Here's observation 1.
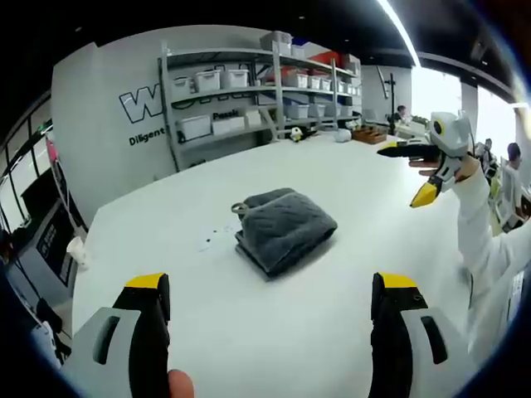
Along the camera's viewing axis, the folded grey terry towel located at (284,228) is 12 inches out.
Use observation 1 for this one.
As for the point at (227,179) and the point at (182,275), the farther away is the point at (227,179).
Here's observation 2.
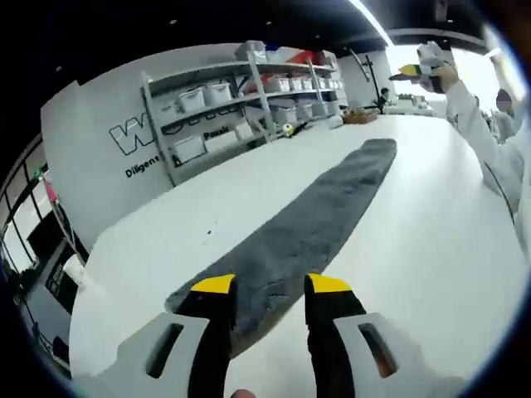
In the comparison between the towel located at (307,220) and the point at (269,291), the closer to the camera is the point at (269,291).
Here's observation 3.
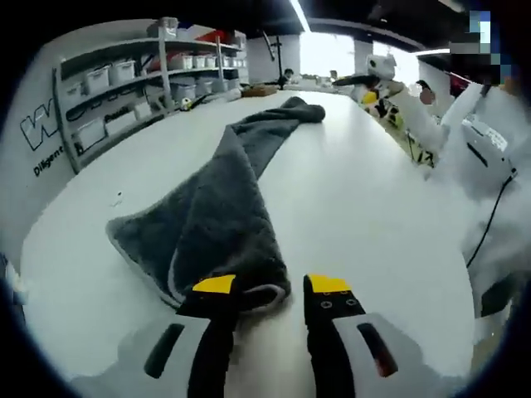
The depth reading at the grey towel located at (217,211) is 7 inches.
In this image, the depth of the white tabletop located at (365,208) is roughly 8 inches.
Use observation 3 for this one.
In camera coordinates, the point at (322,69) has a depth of 174 inches.
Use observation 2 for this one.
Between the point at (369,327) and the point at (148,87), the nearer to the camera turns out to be the point at (369,327).
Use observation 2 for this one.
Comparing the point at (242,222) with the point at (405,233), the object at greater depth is the point at (242,222).
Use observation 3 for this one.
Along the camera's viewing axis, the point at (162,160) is 14 inches out.
